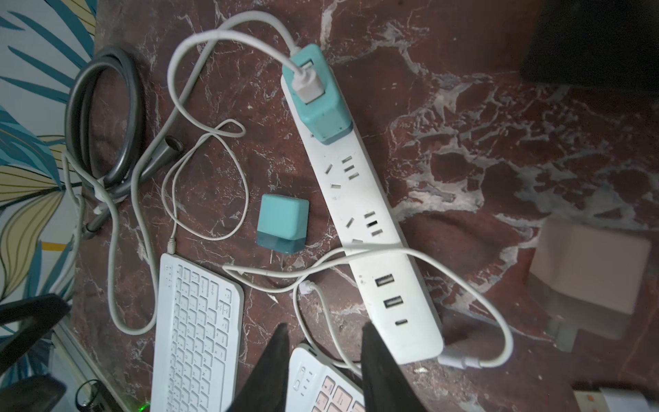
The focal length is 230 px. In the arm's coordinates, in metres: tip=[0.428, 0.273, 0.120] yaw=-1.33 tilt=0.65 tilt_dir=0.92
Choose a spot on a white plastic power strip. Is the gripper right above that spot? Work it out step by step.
White plastic power strip: pixel (399, 305)
Going straight down, the gripper lands at: (370, 283)
Error right in the picture ≈ 0.020 m
Error up in the picture ≈ -0.011 m
Picture right, in the arm's axes = (cos(yaw), sin(yaw)) = (cos(-1.33), sin(-1.33)) = (0.238, -0.971)
Picture up, in the arm's axes = (-sin(yaw), cos(yaw)) = (0.971, 0.238)
Move = error right × picture right + error up × picture up = 0.020 × (0.238, -0.971) + (-0.011) × (0.971, 0.238) = (-0.006, -0.022) m
Target = tip + move = (0.428, 0.273) + (-0.006, -0.022) = (0.422, 0.251) m
Length of the move = √((-0.006)² + (-0.022)²) = 0.023 m
Lined up (within 0.02 m)? 0.023 ≥ 0.02, so no
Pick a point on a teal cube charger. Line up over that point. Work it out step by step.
Teal cube charger: pixel (285, 212)
Going straight down, the gripper lands at: (370, 283)
Error right in the picture ≈ -0.074 m
Error up in the picture ≈ 0.046 m
Picture right, in the arm's axes = (cos(yaw), sin(yaw)) = (cos(-1.33), sin(-1.33)) = (0.238, -0.971)
Picture up, in the arm's axes = (-sin(yaw), cos(yaw)) = (0.971, 0.238)
Move = error right × picture right + error up × picture up = -0.074 × (0.238, -0.971) + 0.046 × (0.971, 0.238) = (0.027, 0.083) m
Target = tip + move = (0.428, 0.273) + (0.027, 0.083) = (0.455, 0.356) m
Length of the move = √(0.027² + 0.083²) = 0.087 m
Lined up to begin with (within 0.02 m)? 0.087 ≥ 0.02, so no
